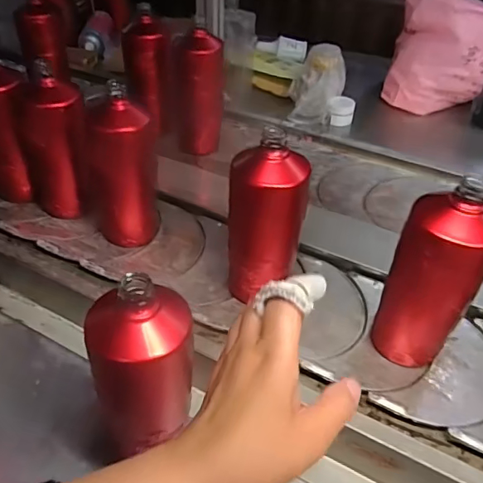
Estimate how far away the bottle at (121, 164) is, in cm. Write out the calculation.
Opposite edges: (118, 82), (124, 248)
Actual size ≈ 21.5 cm
Apparent size = √((124 - 118)² + (248 - 82)²) = 166 px
Focal length ≈ 490 px
Depth = focal length × actual size / apparent size = 490 × 21.5 / 166 = 63.5 cm
